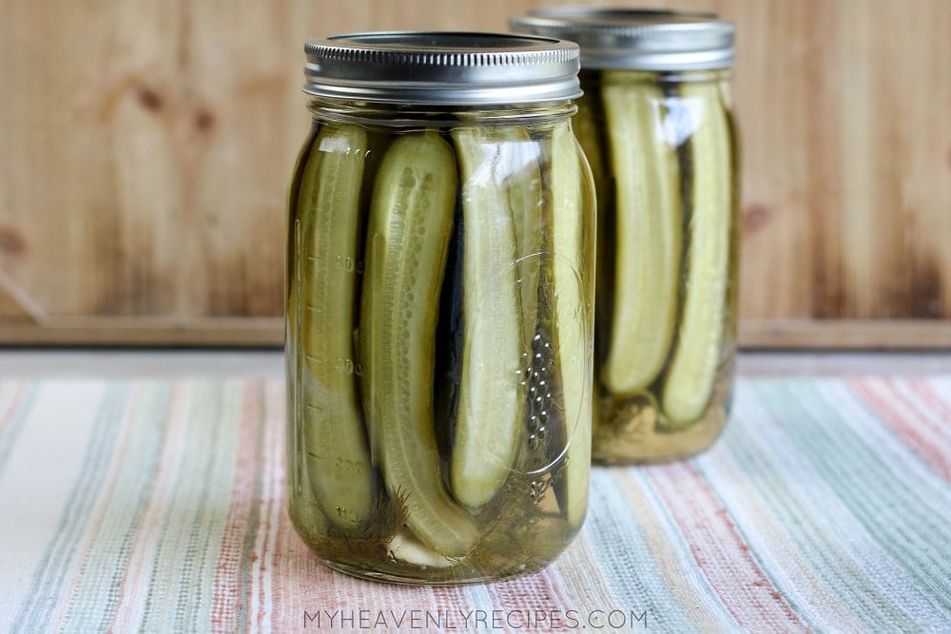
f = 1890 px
Operator: How wide does the hand have to open to take the green pickle spear at pixel (411, 331)?
Robot: I'd put it at 2.3 cm.
Operator: If I'm looking through this camera, how far away is the silver metal jar lid at pixel (442, 67)?
Robot: Maybe 58.2 cm.
Operator: I'm curious how wide the glass mason jar at pixel (438, 306) is.
Robot: Looks like 9.6 cm.
Operator: Actual length of the silver metal jar lid at pixel (442, 67), please.
Robot: It measures roughly 8.5 cm.
Operator: In person, which is bigger, the green pickle spear at pixel (411, 331) or the glass mason jar at pixel (438, 306)?
Robot: my pick is the glass mason jar
